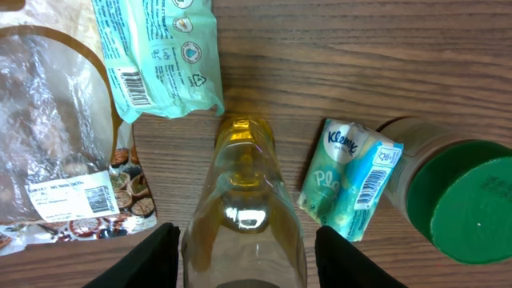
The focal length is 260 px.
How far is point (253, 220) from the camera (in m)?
0.088
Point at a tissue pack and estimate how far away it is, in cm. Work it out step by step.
Pixel: (350, 180)
Opposite edges: (311, 162), (381, 195)
Span in pixels = √((381 - 311)² + (195 - 162)²) = 77 px
True span ≈ 5.1 cm
Depth = focal length × true span / span in pixels = 260 × 5.1 / 77 = 17.2 cm
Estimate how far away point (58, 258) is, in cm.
23.8
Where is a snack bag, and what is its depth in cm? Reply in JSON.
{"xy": [55, 137], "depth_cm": 16.6}
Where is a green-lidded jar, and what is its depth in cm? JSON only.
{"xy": [463, 199], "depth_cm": 13.0}
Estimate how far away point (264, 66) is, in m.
0.187
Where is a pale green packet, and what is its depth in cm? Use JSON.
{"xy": [156, 59], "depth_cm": 15.9}
